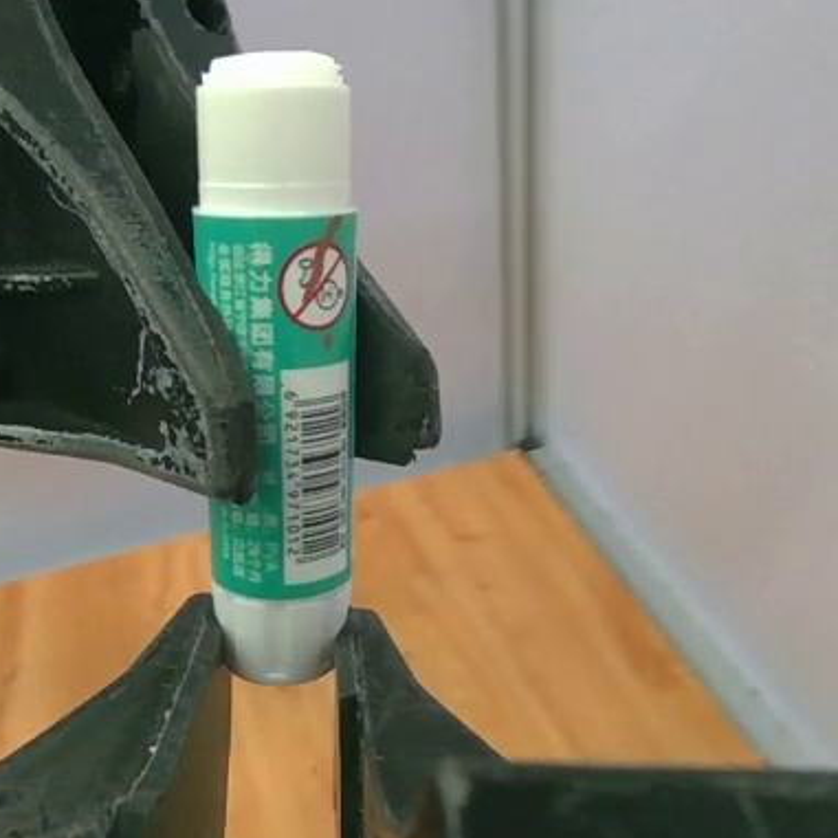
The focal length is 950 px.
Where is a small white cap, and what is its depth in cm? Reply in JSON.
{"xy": [273, 93], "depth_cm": 10.1}
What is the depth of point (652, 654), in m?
0.63
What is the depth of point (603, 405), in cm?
73.2
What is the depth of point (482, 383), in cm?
86.0
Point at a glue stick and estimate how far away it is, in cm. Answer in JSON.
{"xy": [273, 223], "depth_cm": 10.4}
